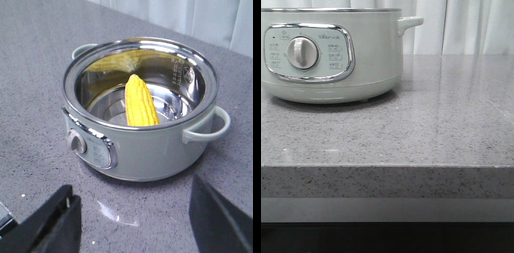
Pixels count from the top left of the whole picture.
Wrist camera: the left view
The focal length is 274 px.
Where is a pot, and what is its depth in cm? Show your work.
Pixel: (146, 150)
Edge pixels: (64, 119), (216, 100)
Size in the image = sqrt((216 - 64)^2 + (119 - 100)^2) = 153 px
Actual size ≈ 21.5 cm
Distance from the camera = focal length * actual size / size in the image = 274 * 21.5 / 153 = 38.5 cm
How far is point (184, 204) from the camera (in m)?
0.41
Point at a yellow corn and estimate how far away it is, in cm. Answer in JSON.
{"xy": [139, 103], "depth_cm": 43.9}
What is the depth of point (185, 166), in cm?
41.7
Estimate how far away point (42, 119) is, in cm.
55.7
